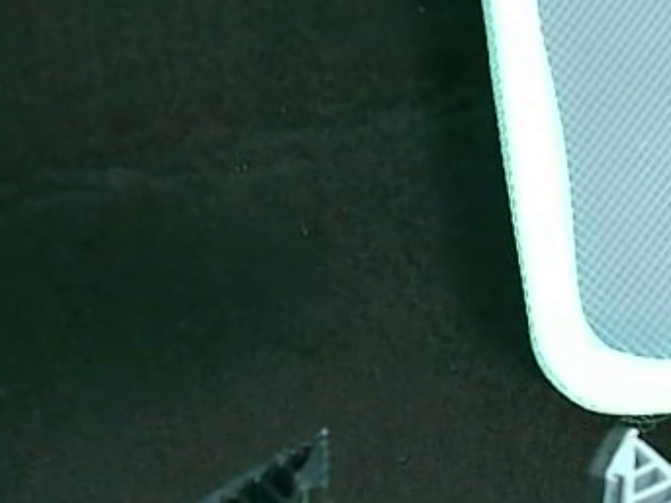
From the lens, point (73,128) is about 206 millimetres away.
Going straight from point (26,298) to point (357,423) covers 81 millimetres.
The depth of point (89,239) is 207 millimetres.
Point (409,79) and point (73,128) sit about 76 millimetres from each other.
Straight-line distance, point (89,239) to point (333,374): 63 millimetres.
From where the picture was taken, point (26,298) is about 210 millimetres away.
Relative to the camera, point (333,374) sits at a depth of 202 millimetres.
